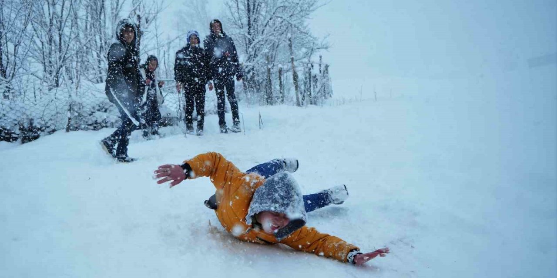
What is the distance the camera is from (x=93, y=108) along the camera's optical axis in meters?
5.25

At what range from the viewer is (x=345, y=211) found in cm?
241

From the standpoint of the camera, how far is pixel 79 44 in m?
6.41

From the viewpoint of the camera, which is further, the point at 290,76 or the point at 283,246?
the point at 290,76

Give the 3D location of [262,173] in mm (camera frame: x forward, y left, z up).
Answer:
(2246, 132, -292)

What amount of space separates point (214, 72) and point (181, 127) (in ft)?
4.80

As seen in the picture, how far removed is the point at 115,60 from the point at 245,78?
6.82 m

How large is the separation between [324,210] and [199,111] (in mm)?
3018

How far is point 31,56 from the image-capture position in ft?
19.5

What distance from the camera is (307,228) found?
1832 mm

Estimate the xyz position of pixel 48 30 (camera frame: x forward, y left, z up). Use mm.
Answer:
(5680, 4851, 2295)

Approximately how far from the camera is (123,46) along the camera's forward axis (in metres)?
3.22

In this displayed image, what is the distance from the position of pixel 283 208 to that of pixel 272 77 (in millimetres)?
11169

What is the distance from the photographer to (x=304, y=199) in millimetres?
2273

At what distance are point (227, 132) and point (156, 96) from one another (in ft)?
4.73

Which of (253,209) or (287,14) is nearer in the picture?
(253,209)

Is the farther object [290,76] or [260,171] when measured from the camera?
[290,76]

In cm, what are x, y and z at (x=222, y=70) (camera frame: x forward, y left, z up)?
(457, 95, 117)

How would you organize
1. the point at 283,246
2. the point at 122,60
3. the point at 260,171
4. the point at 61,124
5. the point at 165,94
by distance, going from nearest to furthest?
the point at 283,246
the point at 260,171
the point at 122,60
the point at 61,124
the point at 165,94

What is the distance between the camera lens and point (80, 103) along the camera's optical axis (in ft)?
16.7

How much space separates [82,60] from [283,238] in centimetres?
770

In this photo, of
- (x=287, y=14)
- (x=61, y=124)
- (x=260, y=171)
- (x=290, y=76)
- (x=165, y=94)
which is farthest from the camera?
(x=290, y=76)

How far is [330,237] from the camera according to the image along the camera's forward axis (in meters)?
1.78
